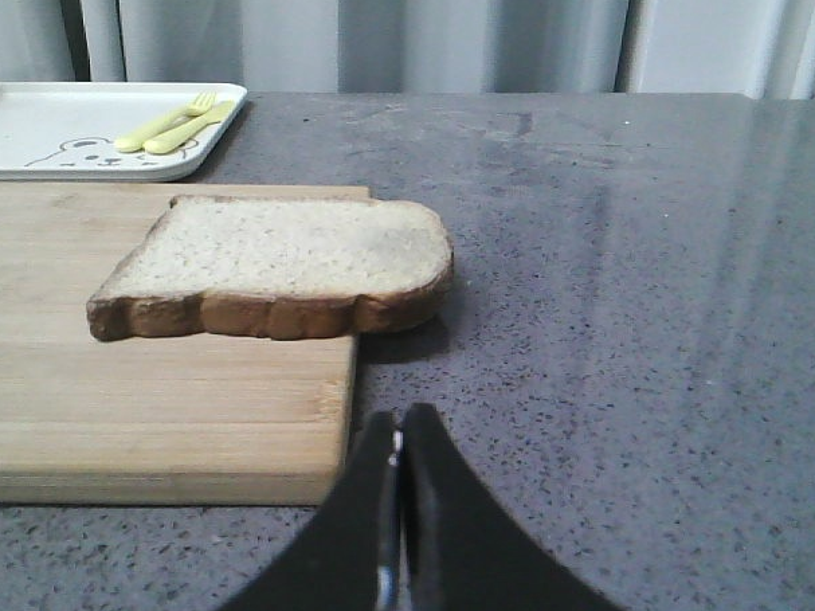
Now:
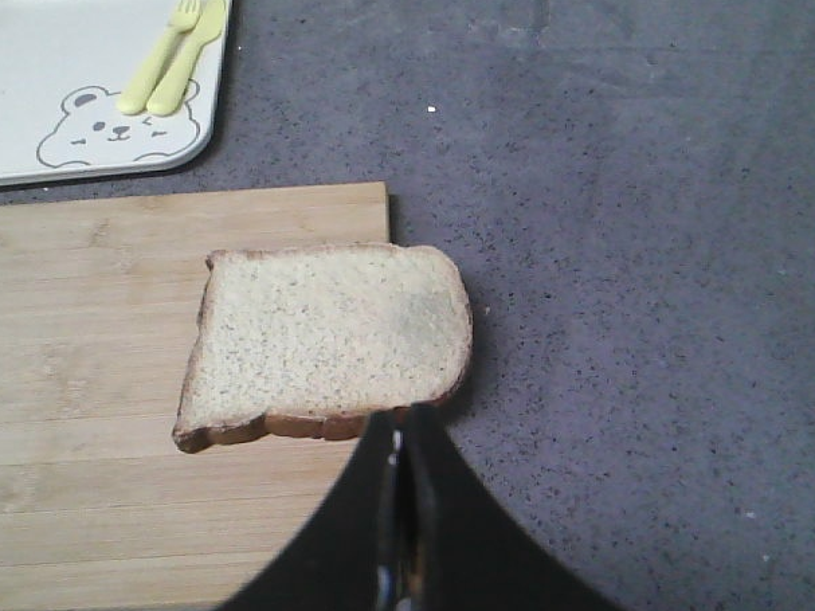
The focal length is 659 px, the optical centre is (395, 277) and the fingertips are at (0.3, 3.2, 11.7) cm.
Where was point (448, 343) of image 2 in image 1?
[424, 259]
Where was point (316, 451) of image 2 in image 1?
[256, 347]
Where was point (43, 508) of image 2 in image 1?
out of view
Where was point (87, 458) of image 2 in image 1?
out of view
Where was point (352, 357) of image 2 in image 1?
[314, 262]
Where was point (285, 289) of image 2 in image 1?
[250, 219]
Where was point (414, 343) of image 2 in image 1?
[385, 256]
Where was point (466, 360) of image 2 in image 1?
[443, 270]
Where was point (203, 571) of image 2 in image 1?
[78, 436]
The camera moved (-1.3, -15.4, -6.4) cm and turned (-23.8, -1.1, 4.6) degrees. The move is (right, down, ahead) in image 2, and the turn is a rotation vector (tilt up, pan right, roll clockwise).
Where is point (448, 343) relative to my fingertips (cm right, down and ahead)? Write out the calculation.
Match in image 1: (424, 259)
Lens distortion: small
Without the rotation = (424, 259) rotated by (23.8, 1.1, -4.6) degrees = (427, -39)
Parallax in y = -39 - 343 = -382 px
Pixels from centre = -39 - 277 = -316 px
Depth = (focal length · move down - pixels from centre · move ahead) / parallax = (659 · (-15.4) - (-316) · (-6.4)) / (-382) = (-10148.6 - 2022.4) / (-382) = -12171 / (-382) = 31.9 cm
Right of the camera = (x - centre x) · depth / focal length = (448 - 395) · 31.9 / 659 = 2.6 cm
Down from the camera = (y - centre y) · depth / focal length = (343 - 277) · 31.9 / 659 = 3.2 cm
Offset = (right, down, depth) - fingertips = (2.6, 3.2, 31.9) - (0.3, 3.2, 11.7) = (2.3, 0.0, 20.2) cm
Between the fingers? no
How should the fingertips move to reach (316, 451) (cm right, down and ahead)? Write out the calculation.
Match in image 1: (256, 347)
Lens distortion: small
Without the rotation = (256, 347) rotated by (23.8, 1.1, -4.6) degrees = (259, 78)
Parallax in y = 78 - 451 = -373 px
Pixels from centre = 78 - 277 = -199 px
Depth = (focal length · move down - pixels from centre · move ahead) / parallax = (659 · (-15.4) - (-199) · (-6.4)) / (-373) = (-10148.6 - 1273.6) / (-373) = -11422.2 / (-373) = 30.6 cm
Right of the camera = (x - centre x) · depth / focal length = (316 - 395) · 30.6 / 659 = -3.7 cm
Down from the camera = (y - centre y) · depth / focal length = (451 - 277) · 30.6 / 659 = 8.1 cm
Offset = (right, down, depth) - fingertips = (-3.7, 8.1, 30.6) - (0.3, 3.2, 11.7) = (-4.0, 4.9, 18.9) cm
Between the fingers? no
